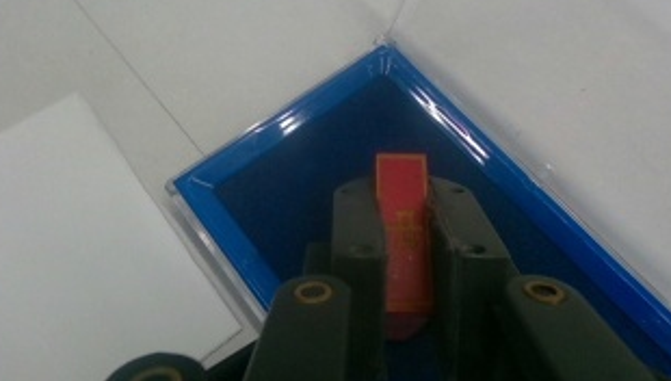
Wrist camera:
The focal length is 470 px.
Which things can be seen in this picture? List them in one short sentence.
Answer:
There is a dark gripper holding a red block, a blue tray with a clear plastic edge, and a white sheet on a pale surface.
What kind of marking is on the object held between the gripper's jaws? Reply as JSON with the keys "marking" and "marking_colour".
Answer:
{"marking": "thin border lines and small faint print", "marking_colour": "gold"}
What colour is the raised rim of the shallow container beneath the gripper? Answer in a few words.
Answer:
Bright blue
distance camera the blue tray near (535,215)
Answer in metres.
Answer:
0.132
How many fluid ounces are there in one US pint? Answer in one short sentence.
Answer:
One US pint contains 16 US fluid ounces.
